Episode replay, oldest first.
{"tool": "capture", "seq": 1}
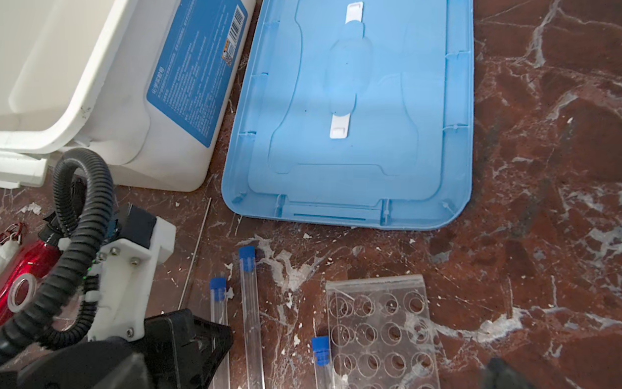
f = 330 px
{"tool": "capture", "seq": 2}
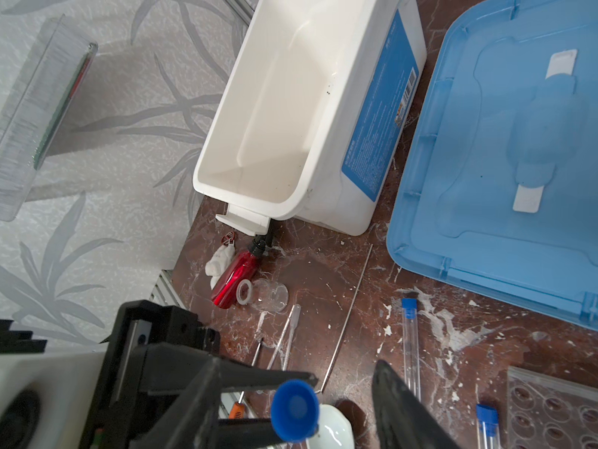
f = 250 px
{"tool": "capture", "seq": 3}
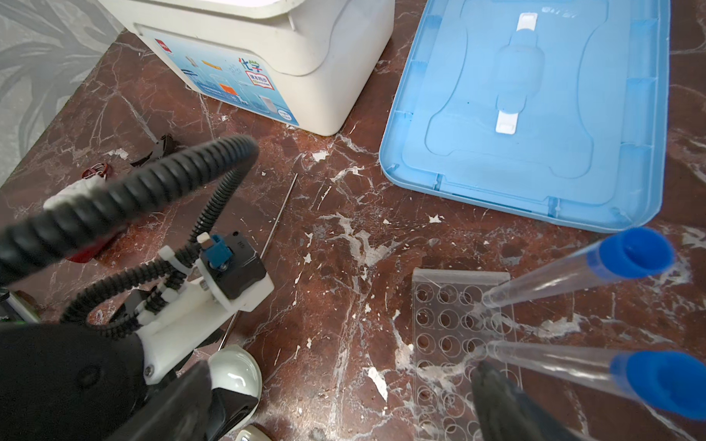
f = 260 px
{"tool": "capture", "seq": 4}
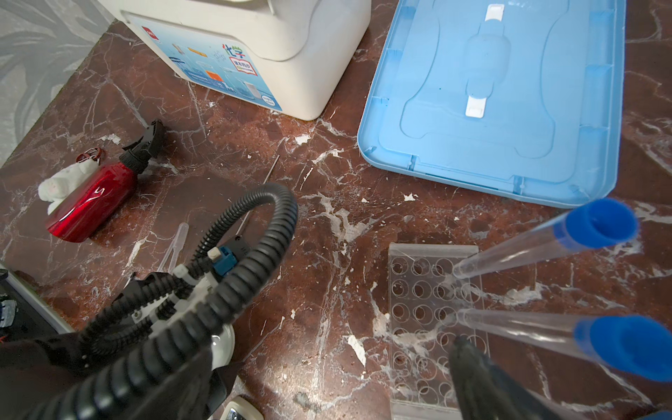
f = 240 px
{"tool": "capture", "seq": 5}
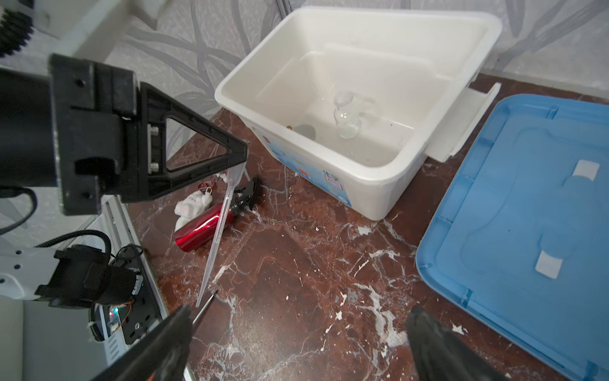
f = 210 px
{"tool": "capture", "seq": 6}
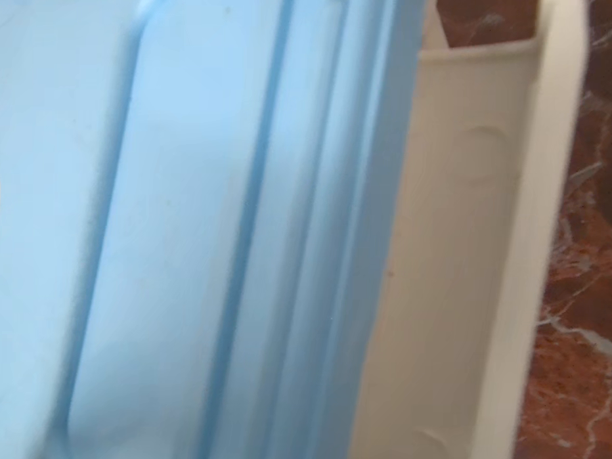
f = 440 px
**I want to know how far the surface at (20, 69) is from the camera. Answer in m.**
0.121

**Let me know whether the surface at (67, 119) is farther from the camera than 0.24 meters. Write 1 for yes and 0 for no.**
0

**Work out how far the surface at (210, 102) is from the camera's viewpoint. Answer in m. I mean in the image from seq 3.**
0.396

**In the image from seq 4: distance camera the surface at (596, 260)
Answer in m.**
0.215

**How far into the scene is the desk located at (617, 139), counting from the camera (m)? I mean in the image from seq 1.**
0.262

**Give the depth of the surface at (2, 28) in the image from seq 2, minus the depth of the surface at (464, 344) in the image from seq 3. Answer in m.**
0.215

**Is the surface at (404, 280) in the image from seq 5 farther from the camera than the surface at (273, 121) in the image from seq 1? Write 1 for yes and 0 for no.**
0

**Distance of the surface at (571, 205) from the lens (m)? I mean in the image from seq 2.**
0.235

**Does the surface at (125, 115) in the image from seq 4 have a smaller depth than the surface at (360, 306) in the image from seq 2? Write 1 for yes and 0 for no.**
0

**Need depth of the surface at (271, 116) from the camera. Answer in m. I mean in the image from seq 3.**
0.342

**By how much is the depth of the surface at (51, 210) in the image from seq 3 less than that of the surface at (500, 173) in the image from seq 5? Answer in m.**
0.263

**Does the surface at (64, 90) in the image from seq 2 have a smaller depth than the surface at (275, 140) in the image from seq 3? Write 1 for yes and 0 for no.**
0

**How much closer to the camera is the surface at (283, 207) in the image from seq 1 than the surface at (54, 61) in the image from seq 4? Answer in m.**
0.160

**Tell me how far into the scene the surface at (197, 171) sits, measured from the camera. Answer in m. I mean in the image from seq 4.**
0.342

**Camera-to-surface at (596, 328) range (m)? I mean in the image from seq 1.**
0.234

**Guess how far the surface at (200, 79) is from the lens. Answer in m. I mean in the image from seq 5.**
0.641

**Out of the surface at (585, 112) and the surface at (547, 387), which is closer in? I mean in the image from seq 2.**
surface at (547, 387)

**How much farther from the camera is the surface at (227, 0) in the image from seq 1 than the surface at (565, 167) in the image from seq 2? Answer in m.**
0.142

